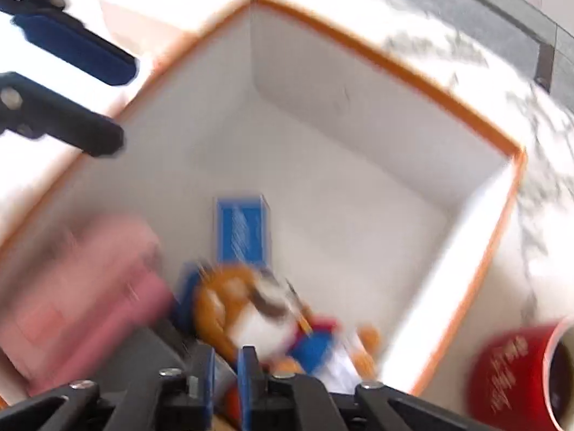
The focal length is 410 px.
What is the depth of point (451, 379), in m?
0.271
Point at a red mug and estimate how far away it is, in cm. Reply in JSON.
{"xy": [543, 381], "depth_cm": 18.1}
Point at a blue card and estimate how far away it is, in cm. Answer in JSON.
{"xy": [241, 229], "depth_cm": 30.3}
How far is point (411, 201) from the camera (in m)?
0.310
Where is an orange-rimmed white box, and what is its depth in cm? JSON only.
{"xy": [361, 96], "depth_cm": 27.0}
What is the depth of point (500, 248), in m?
0.299
